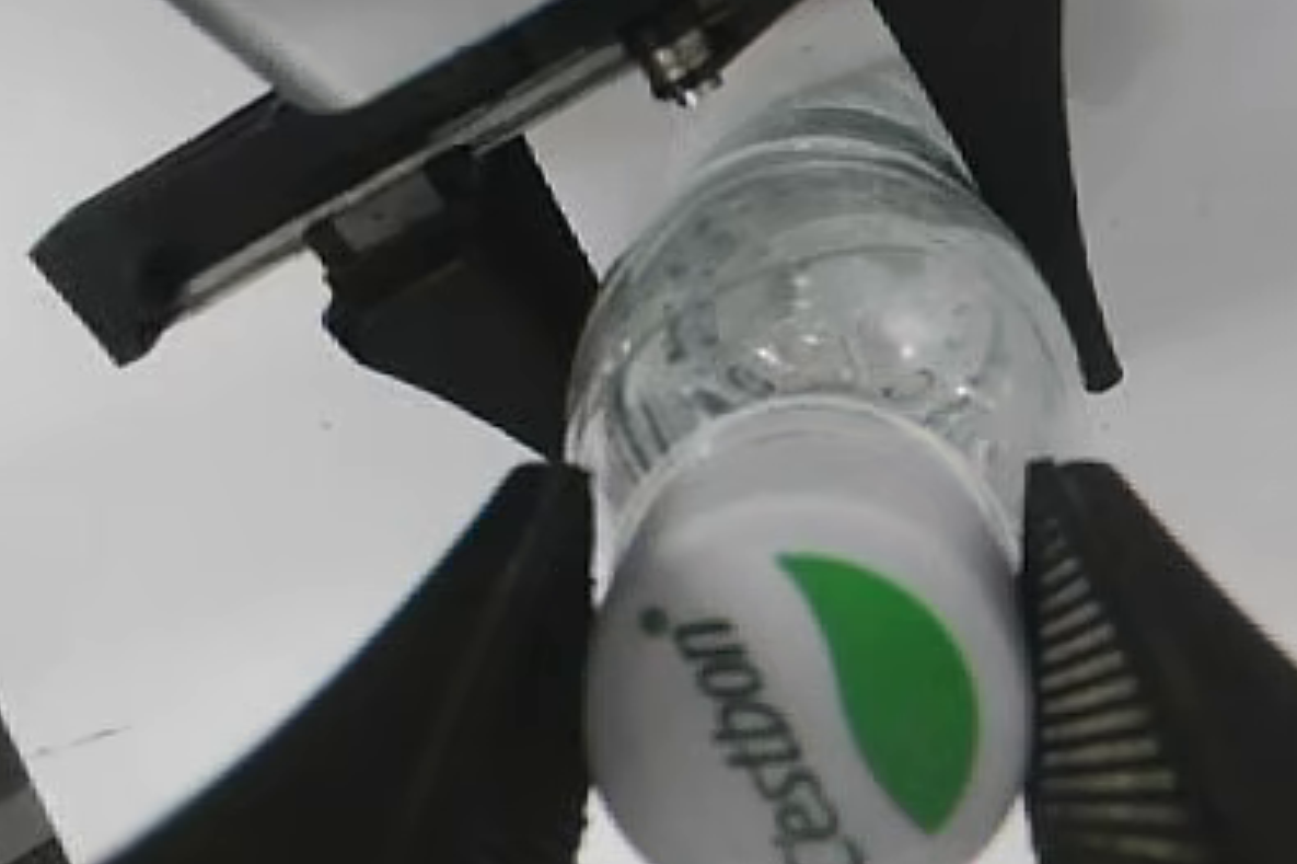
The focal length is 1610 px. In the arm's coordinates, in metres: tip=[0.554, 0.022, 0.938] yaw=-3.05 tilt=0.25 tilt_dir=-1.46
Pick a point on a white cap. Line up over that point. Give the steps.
White cap: at (809, 724)
Spot straight below the gripper: (813, 585)
Offset right in the image ≈ 0.000 m
Offset up in the image ≈ -0.002 m
Image right, in the arm's axes = (cos(yaw), sin(yaw)) = (cos(-3.05), sin(-3.05)) = (-0.996, -0.091)
Image up, in the arm's axes = (-sin(yaw), cos(yaw)) = (0.091, -0.996)
Move = offset right × image right + offset up × image up = 0.000 × (-0.996, -0.091) + (-0.002) × (0.091, -0.996) = (0.000, 0.002) m
Target = tip + move = (0.554, 0.022) + (0.000, 0.002) = (0.554, 0.024) m
Length of the move = √(0.000² + 0.002²) = 0.002 m
Lined up already (within 0.02 m)? 0.002 < 0.02, so yes
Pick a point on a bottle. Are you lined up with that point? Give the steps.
Bottle: at (796, 310)
Spot straight below the gripper: (813, 585)
Offset right in the image ≈ -0.001 m
Offset up in the image ≈ 0.012 m
Image right, in the arm's axes = (cos(yaw), sin(yaw)) = (cos(-3.05), sin(-3.05)) = (-0.996, -0.091)
Image up, in the arm's axes = (-sin(yaw), cos(yaw)) = (0.091, -0.996)
Move = offset right × image right + offset up × image up = -0.001 × (-0.996, -0.091) + 0.012 × (0.091, -0.996) = (0.002, -0.012) m
Target = tip + move = (0.554, 0.022) + (0.002, -0.012) = (0.556, 0.010) m
Length of the move = √(0.002² + (-0.012)²) = 0.012 m
Lined up (within 0.02 m)? 0.012 < 0.02, so yes
